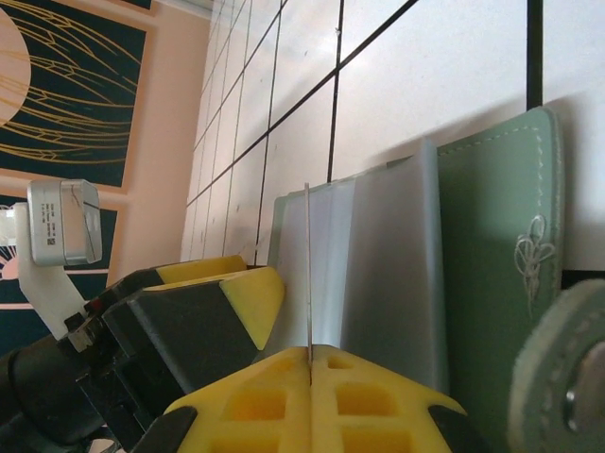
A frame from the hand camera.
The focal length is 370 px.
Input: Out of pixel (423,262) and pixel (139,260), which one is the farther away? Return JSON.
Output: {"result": "pixel (139,260)"}
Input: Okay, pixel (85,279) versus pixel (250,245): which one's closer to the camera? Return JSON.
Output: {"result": "pixel (250,245)"}
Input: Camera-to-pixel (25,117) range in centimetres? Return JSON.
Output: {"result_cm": 61.5}
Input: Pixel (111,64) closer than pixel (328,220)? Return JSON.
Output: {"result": false}
